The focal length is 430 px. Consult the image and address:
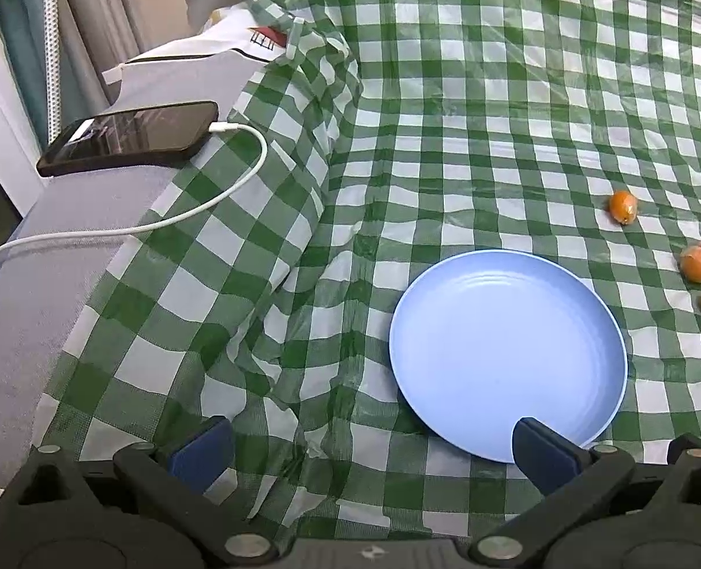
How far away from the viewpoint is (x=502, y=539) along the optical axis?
5.7 cm

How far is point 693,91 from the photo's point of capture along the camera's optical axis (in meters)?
0.467

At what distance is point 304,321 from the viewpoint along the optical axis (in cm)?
37.4

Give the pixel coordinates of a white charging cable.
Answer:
[205, 206]

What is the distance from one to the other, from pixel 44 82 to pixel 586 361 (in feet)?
2.886

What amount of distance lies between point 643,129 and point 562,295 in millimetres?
367

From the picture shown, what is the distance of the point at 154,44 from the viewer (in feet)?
2.727

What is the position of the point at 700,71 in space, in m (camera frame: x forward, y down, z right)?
(0.453, -0.363, 0.551)

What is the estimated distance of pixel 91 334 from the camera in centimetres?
20.7

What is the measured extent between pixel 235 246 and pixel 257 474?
0.163m

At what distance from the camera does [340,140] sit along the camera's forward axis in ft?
1.797

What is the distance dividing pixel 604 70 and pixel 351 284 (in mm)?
516

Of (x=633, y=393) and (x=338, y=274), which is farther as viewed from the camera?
(x=338, y=274)

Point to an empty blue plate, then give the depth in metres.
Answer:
(507, 353), 0.335 metres

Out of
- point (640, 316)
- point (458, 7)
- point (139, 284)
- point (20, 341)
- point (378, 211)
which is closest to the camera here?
point (20, 341)

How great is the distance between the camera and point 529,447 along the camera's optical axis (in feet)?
0.389

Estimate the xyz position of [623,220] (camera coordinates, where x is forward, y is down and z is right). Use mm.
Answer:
(418, -80, 311)

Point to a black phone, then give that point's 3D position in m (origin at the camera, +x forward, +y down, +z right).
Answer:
[129,136], at (0.303, -0.123, -0.181)

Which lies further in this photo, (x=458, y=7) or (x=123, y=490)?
(x=458, y=7)

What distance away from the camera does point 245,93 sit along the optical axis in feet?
1.256
